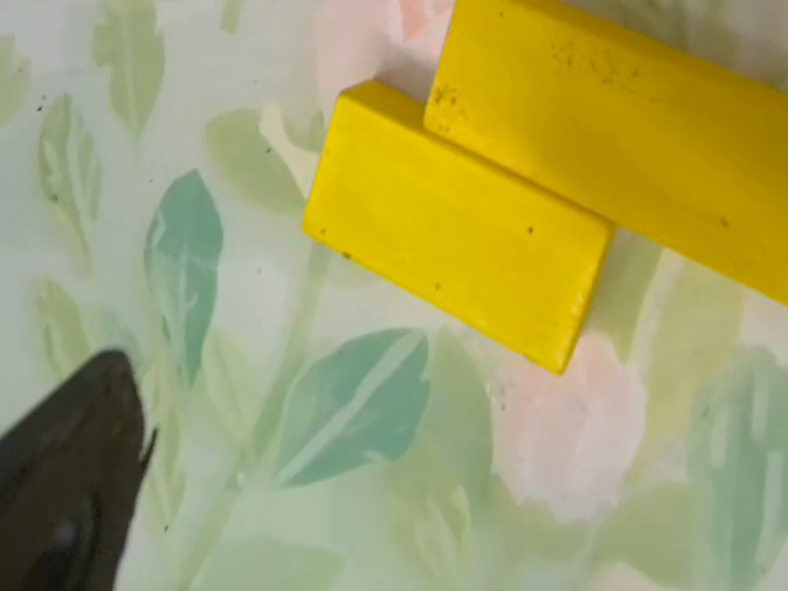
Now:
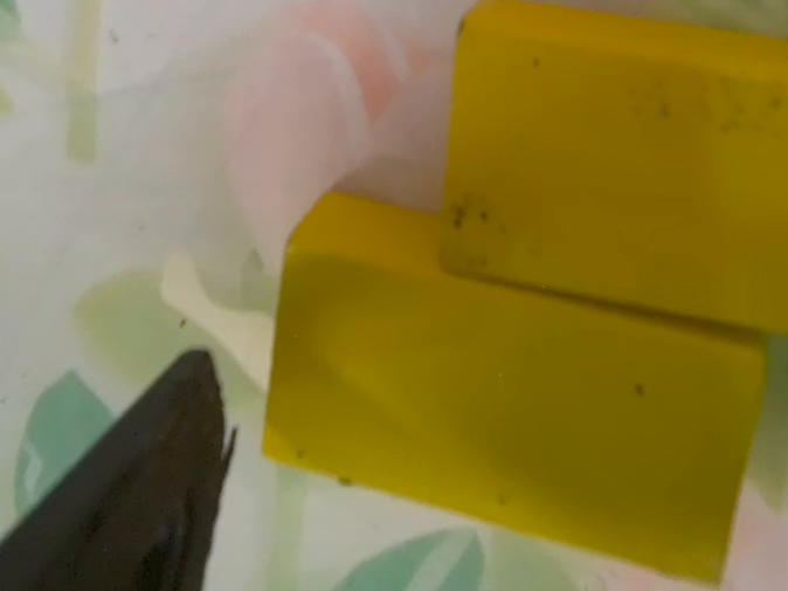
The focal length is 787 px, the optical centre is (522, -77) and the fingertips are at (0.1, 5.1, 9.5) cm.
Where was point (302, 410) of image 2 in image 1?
[329, 205]
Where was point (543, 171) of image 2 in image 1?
[493, 79]
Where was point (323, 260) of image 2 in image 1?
[357, 110]
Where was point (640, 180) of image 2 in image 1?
[549, 97]
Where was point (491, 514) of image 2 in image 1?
[430, 296]
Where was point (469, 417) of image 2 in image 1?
[426, 229]
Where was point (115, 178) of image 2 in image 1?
[245, 47]
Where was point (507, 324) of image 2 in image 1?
[457, 174]
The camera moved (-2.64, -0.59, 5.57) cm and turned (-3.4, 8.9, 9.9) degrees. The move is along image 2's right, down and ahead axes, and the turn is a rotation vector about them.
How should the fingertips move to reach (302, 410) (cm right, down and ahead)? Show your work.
Same point in image 1: (329, 205)
Lens distortion: small
Corrected for the turn = (329, 205) rotated by (3.4, -8.9, -9.9) degrees = (249, 205)
Shift in y = 205 - 410 = -205 px
Pixels from centre = 205 - (-77) = 282 px
Depth = (focal length * move down - pixels from centre * move ahead) / shift = (787 * (-0.59) - 282 * 5.57) / (-205) = (-464.33 - 1570.74) / (-205) = -2035.07 / (-205) = 9.9 cm
Right of the camera ~ -2.8 cm
Down from the camera ~ 5.7 cm
Offset = (right, down, depth) - fingertips = (-2.8, 5.7, 9.9) - (0.1, 5.1, 9.5) = (-2.9, 0.6, 0.4) cm
Between the fingers? maybe
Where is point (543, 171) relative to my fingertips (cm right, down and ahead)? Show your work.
Same point in image 1: (493, 79)
Lens distortion: small
Corrected for the turn = (493, 79) rotated by (3.4, -8.9, -9.9) degrees = (394, 46)
Shift in x = 394 - 543 = -149 px
Pixels from centre = 394 - 522 = -128 px
Depth = (focal length * move right - pixels from centre * move ahead) / shift = (787 * (-2.64) - (-128) * 5.57) / (-149) = (-2077.68 - (-712.96)) / (-149) = -1364.72 / (-149) = 9.2 cm
Right of the camera ~ 0.2 cm
Down from the camera ~ 2.7 cm
Offset = (right, down, depth) - fingertips = (0.2, 2.7, 9.2) - (0.1, 5.1, 9.5) = (0.1, -2.4, -0.3) cm
Between the fingers? no
